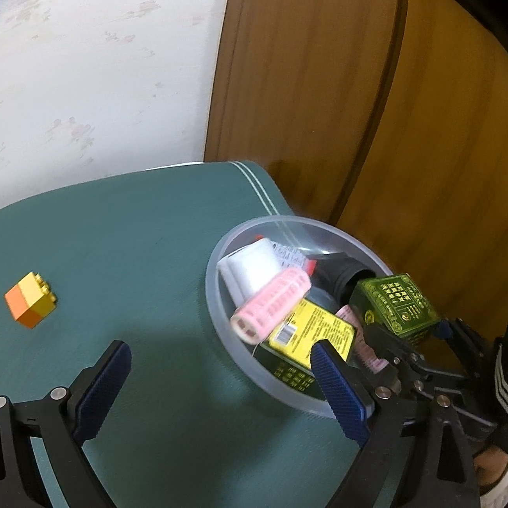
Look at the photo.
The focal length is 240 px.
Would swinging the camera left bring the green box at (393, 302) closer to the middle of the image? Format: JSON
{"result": "no"}
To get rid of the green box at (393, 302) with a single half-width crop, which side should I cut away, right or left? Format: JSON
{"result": "right"}
